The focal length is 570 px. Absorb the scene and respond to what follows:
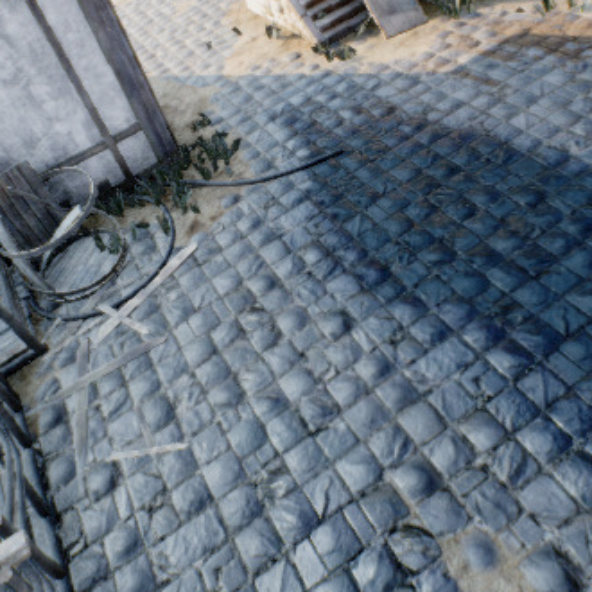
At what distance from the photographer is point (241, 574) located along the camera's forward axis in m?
3.71

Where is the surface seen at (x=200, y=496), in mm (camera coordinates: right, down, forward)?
(-643, 1256, 4047)

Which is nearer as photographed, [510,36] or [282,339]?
[282,339]

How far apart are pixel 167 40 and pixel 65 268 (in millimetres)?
4958

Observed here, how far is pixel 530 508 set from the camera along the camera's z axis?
3561mm

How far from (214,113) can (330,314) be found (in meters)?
3.62

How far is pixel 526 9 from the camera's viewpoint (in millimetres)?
6736

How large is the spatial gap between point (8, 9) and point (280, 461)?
4.40m

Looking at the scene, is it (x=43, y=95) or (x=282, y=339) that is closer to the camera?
(x=282, y=339)

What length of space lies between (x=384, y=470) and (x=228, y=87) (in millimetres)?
5388

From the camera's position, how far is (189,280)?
5.27 m

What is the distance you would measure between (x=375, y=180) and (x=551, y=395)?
2.50 meters

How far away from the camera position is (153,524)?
4007mm

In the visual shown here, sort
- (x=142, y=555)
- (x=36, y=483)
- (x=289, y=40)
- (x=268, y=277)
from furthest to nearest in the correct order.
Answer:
(x=289, y=40) → (x=268, y=277) → (x=36, y=483) → (x=142, y=555)

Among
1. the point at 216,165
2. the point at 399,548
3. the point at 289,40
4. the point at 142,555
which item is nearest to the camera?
the point at 399,548

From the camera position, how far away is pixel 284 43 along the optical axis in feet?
25.3

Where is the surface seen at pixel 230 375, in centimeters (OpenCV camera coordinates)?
(-51, 56, 455)

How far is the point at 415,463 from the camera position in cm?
385

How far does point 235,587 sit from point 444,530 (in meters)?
1.24

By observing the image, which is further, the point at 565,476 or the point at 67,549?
the point at 67,549

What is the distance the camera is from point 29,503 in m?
4.16

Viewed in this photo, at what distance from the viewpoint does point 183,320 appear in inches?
197

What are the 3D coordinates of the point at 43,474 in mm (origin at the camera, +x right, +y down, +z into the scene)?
(-1854, 1252, 4416)
